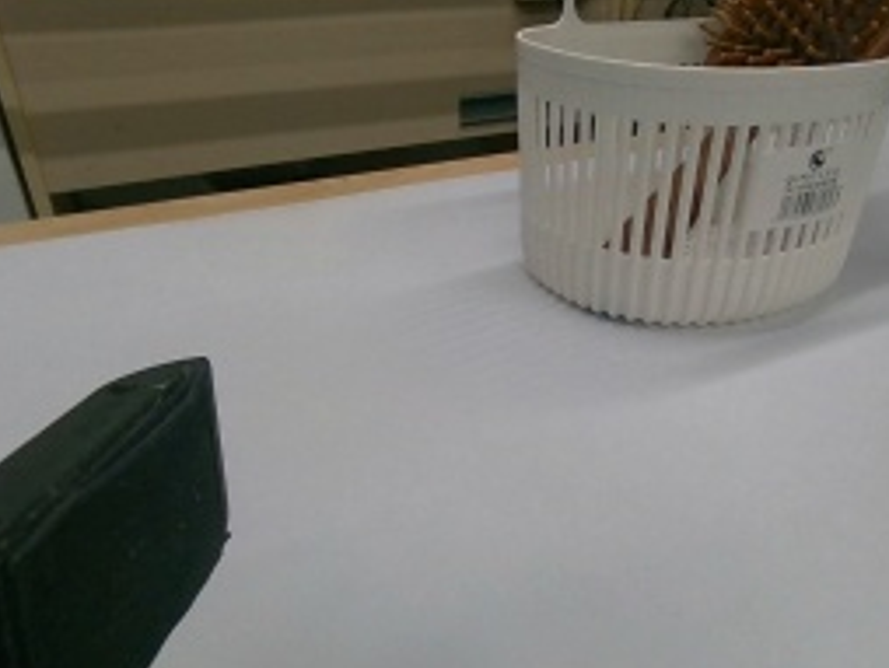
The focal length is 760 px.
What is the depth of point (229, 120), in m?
1.365
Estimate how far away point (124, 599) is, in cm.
7.0
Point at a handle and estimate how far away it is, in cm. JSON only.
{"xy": [572, 19], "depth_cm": 32.2}
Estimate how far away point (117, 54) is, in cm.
122.3
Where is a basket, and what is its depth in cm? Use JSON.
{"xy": [694, 166], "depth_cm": 26.5}
